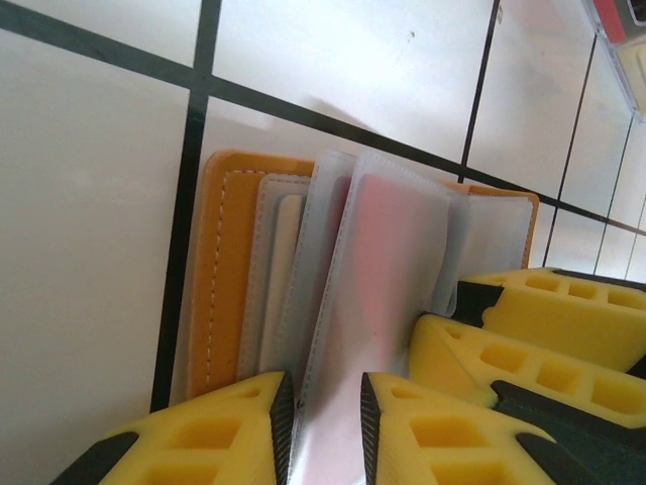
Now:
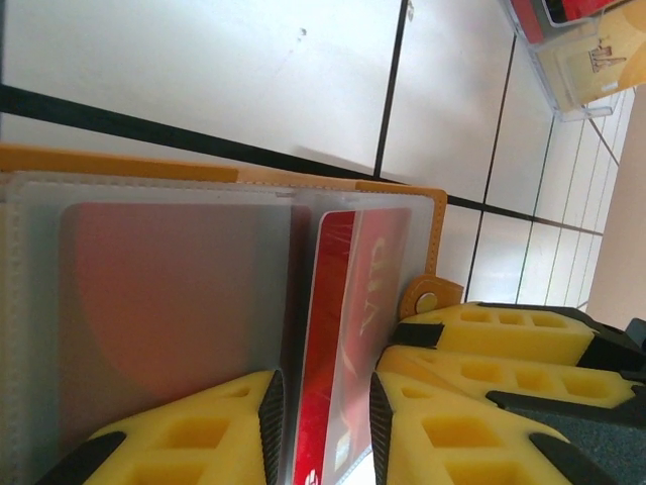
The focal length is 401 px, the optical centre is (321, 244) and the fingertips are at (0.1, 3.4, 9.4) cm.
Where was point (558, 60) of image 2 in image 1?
[640, 59]
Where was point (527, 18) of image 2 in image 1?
[609, 18]
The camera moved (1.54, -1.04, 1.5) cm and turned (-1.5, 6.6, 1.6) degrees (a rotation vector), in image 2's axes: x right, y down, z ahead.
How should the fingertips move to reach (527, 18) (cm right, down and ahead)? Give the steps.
Same point in image 1: (609, 18)
Lens distortion: small
With the camera's turn undone = (609, 18) rotated by (1.5, -6.6, -1.6) degrees = (542, 14)
Disparity in x = 542 - 527 = 15 px
Pixels from centre = 542 - 321 = 221 px
Depth = (focal length * move right - pixels from centre * move ahead) / disparity = (401 * 1.54 - 221 * 1.5) / 15 = (617.54 - 331.5) / 15 = 286.04 / 15 = 19.1 cm
Right of the camera ~ 10.0 cm
Down from the camera ~ -10.9 cm
From the fingertips = (right, down, depth) - fingertips = (10.0, -10.9, 19.1) - (0.1, 3.4, 9.4) = (9.9, -14.3, 9.7) cm
Between the fingers? no
